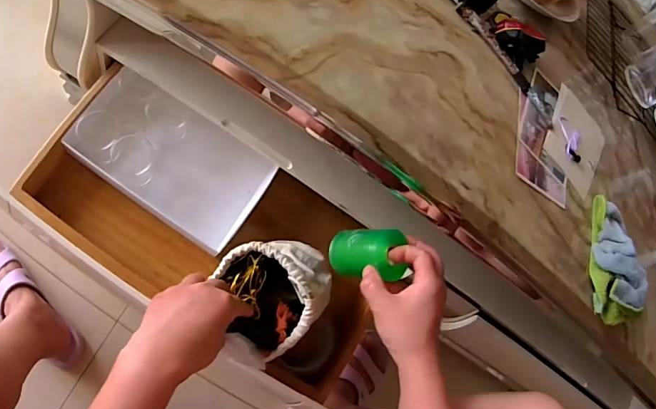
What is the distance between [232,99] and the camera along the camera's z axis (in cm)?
53.4

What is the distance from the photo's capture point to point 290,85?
0.36 m

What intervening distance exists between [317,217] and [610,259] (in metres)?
0.39

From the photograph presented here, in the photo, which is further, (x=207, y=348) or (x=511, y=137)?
(x=511, y=137)

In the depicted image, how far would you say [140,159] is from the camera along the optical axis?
544mm

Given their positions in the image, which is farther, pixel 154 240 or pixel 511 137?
pixel 154 240

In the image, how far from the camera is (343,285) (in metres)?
0.59

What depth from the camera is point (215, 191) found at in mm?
593

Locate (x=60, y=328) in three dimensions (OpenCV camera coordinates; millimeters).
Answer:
(-395, 190, 551)

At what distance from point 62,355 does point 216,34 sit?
532mm

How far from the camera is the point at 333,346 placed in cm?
57.3

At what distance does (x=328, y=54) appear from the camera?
14.16 inches

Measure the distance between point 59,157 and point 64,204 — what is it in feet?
0.21

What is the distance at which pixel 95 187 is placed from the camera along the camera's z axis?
53.8 centimetres

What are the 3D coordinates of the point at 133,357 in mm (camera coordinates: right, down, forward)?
(-147, 119, 301)

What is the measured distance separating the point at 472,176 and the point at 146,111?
41.6 cm

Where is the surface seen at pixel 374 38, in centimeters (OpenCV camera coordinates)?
(4.7, -15.3, 38.6)

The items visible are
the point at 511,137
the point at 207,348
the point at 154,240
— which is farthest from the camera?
the point at 154,240

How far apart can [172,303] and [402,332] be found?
0.22 meters

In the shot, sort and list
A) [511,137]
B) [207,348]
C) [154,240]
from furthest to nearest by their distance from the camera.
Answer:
[154,240] → [511,137] → [207,348]

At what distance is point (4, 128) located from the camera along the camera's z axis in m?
0.63

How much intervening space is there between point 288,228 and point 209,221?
112 millimetres
